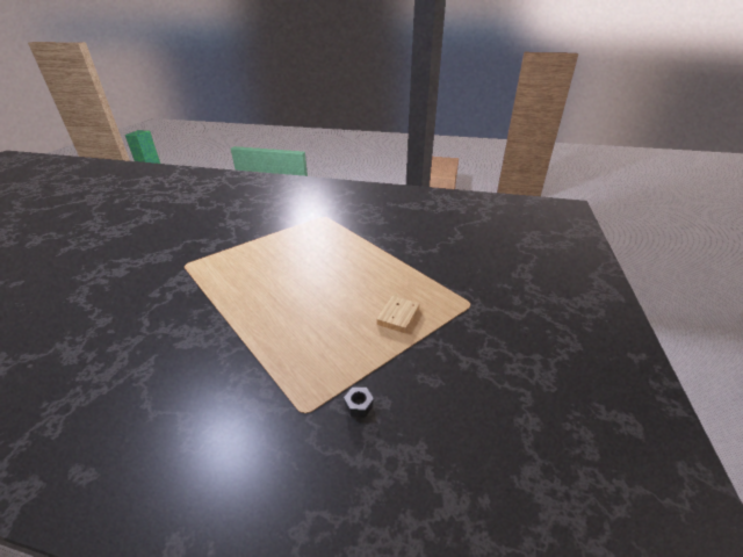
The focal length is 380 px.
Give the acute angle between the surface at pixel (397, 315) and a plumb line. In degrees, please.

90

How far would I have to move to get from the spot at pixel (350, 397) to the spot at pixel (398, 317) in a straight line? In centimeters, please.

17.2

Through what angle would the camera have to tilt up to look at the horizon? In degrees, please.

35

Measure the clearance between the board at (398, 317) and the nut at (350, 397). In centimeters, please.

13.1

